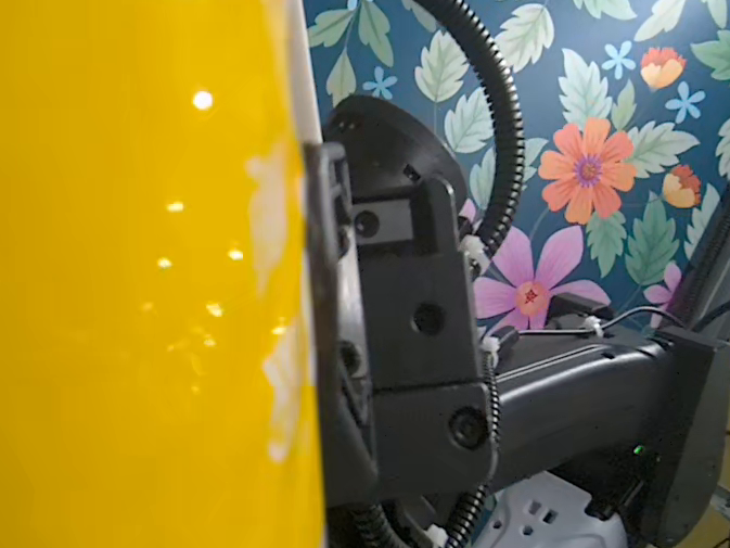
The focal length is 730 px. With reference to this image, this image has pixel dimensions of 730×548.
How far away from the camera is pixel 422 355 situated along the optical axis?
0.538ft

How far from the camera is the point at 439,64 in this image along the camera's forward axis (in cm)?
72.8

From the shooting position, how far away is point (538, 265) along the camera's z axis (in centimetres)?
75.8

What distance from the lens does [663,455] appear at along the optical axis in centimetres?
43.6

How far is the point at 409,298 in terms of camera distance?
0.549 feet
